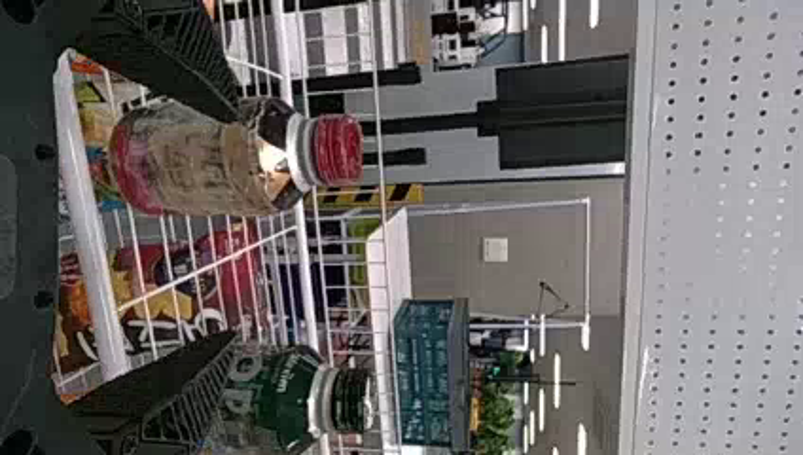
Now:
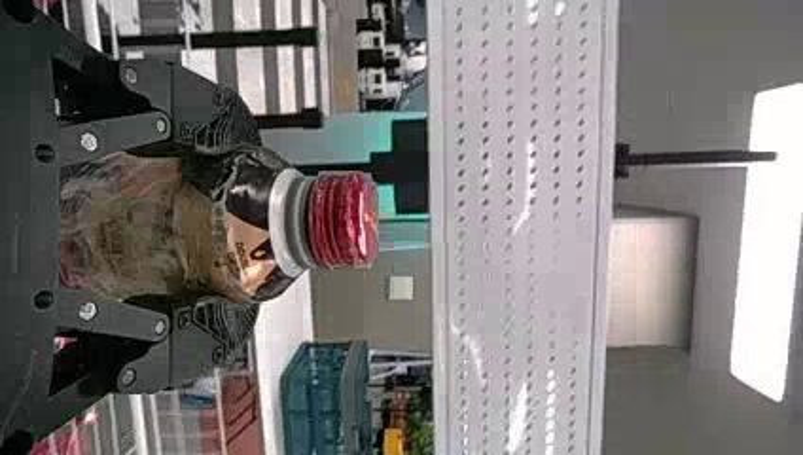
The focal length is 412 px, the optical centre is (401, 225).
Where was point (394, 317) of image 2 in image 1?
[489, 279]
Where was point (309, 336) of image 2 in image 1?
[408, 296]
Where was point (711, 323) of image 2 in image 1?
out of view
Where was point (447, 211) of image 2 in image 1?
[653, 110]
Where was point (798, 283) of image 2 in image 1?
out of view
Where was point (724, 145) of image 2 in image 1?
out of view
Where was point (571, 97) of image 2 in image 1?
out of view
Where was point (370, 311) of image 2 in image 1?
[462, 274]
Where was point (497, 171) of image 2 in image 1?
[719, 58]
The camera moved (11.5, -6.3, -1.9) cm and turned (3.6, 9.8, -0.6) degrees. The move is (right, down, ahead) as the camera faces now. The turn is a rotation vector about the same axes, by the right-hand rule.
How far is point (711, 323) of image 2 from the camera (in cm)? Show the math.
Match in image 1: out of view, so can't triangulate
Depth ~ 201.4 cm
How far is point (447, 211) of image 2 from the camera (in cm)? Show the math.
Match in image 1: (653, 110)
Lens distortion: small
Without the rotation = (653, 110) rotated by (-3.6, -9.8, 0.6) degrees = (563, 148)
Parallax in x = 563 - 447 = 116 px
Pixels from centre = 563 - 401 = 162 px
Depth = (focal length * move right - pixels from centre * move ahead) / parallax = (412 * 11.5 - 162 * (-1.9)) / 116 = (4738 - (-307.8)) / 116 = 5045.8 / 116 = 43.5 cm
